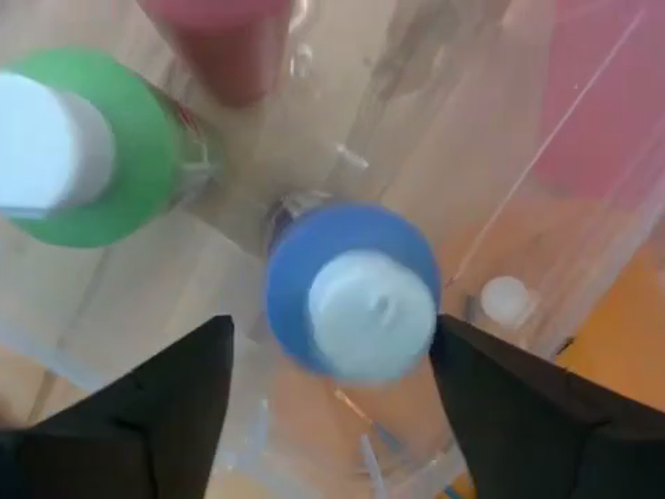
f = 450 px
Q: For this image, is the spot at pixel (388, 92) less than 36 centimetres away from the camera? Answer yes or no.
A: Yes
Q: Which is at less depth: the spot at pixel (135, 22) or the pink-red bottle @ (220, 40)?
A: pink-red bottle @ (220, 40)
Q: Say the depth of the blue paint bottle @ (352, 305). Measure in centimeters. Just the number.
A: 9.6
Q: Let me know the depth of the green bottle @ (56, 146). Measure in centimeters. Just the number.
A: 7.7
